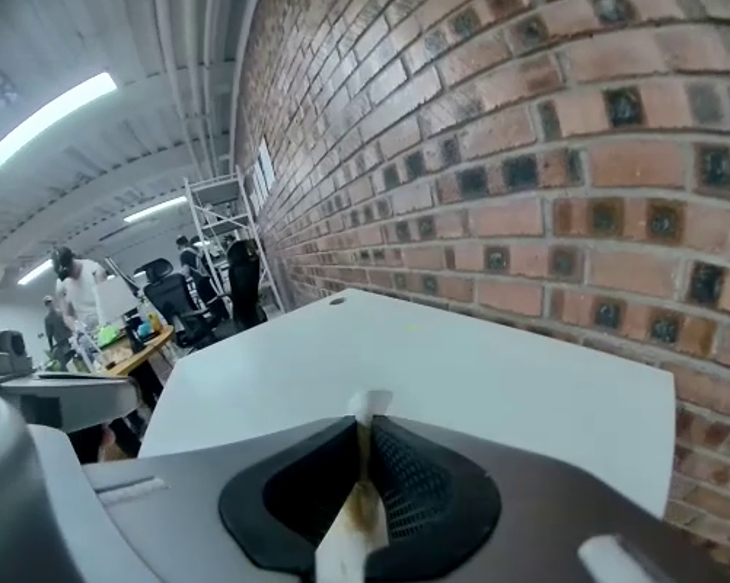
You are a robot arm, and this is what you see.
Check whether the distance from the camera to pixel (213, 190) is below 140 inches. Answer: Yes
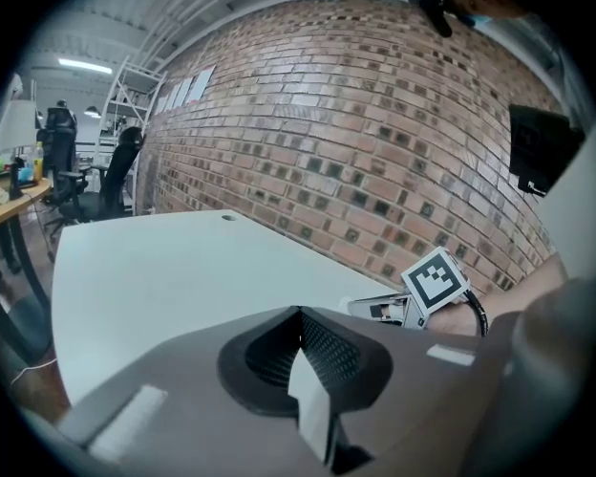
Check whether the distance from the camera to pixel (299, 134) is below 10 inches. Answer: No
